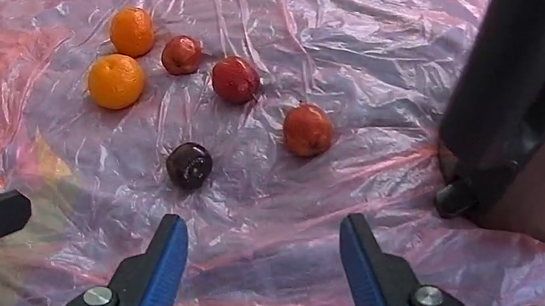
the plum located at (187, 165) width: 2.9 cm
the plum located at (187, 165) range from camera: 23.5 cm
